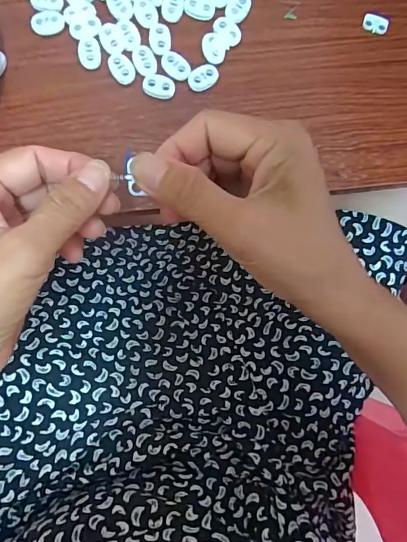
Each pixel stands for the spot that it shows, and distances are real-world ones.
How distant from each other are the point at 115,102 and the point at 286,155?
16.4cm

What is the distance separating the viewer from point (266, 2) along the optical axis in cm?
32.5

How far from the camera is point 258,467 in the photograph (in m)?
0.37

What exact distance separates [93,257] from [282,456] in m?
0.27

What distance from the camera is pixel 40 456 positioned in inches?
14.30

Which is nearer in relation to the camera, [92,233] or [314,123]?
[92,233]

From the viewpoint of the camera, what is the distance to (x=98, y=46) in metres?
0.31

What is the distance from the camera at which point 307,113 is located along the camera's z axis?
320 mm

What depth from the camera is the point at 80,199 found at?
205mm

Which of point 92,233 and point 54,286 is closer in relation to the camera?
point 92,233

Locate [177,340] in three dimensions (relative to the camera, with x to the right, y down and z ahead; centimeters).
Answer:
(-2.6, 6.7, 42.1)

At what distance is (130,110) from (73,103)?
41 mm

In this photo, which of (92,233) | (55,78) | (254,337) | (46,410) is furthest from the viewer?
(254,337)

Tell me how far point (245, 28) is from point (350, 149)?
0.392ft

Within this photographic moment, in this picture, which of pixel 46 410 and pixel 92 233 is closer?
pixel 92 233

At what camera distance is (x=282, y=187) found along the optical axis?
20.2cm

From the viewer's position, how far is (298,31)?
1.069 ft

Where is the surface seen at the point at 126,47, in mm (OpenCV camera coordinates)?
(-55, -159, 308)

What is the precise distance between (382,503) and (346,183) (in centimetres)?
28.0

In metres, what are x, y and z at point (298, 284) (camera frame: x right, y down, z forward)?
(0.045, 0.007, 0.205)

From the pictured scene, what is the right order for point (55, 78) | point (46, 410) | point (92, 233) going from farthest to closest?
point (46, 410) > point (55, 78) > point (92, 233)

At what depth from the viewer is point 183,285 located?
45.5cm

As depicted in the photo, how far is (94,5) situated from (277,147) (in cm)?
20.6
